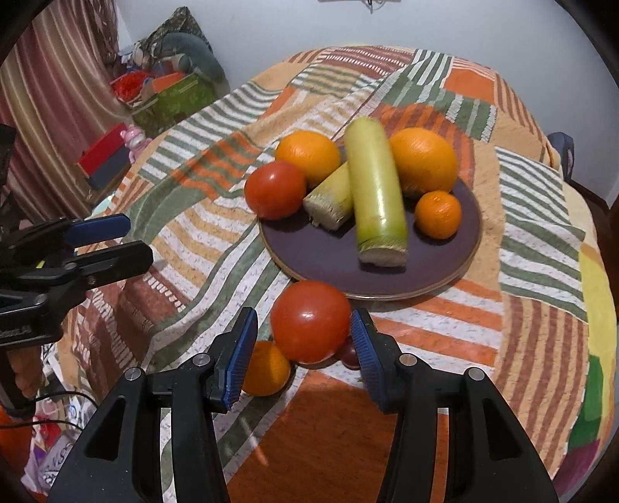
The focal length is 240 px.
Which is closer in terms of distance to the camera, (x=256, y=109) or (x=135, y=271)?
(x=135, y=271)

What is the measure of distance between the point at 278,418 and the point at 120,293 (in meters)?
0.185

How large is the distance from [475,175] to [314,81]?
356mm

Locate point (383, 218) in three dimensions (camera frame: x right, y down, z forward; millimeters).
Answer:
(49, -23, 140)

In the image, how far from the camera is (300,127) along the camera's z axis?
0.933ft

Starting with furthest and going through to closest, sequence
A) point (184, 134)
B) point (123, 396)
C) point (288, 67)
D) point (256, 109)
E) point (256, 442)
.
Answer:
1. point (288, 67)
2. point (256, 109)
3. point (184, 134)
4. point (256, 442)
5. point (123, 396)

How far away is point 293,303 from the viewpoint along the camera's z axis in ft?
0.389

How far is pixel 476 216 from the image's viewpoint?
0.508 ft

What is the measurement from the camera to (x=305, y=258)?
178mm

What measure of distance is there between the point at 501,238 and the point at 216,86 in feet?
5.744

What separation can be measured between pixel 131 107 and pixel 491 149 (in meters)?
1.795

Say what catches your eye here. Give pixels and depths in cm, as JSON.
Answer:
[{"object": "dark purple plate", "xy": [321, 255], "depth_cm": 18.0}, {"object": "pink toy", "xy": [134, 137], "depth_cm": 67.2}, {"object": "green box", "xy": [174, 97], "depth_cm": 103.3}, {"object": "loose tomato", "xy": [310, 327], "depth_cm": 11.1}, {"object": "small mandarin", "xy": [438, 215], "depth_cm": 14.8}]

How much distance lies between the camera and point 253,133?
0.308m

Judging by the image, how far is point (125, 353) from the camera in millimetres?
144

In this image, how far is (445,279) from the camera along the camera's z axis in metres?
0.131

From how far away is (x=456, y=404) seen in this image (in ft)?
0.190

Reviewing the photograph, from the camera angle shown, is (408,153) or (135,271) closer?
(135,271)

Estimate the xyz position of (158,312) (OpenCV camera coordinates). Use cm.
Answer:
(-11.4, 4.4, 16.1)
